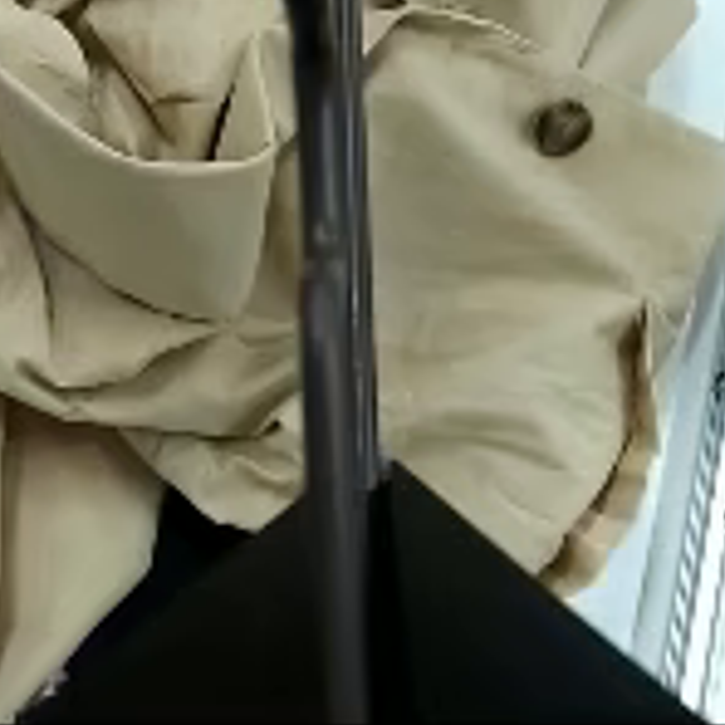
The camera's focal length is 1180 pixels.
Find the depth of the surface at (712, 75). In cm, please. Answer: 50 cm
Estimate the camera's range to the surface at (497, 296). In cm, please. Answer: 38 cm
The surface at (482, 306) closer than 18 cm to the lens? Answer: No
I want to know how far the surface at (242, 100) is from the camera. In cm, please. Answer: 35 cm
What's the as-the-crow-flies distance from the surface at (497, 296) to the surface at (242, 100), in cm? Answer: 10 cm
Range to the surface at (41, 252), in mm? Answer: 354 mm
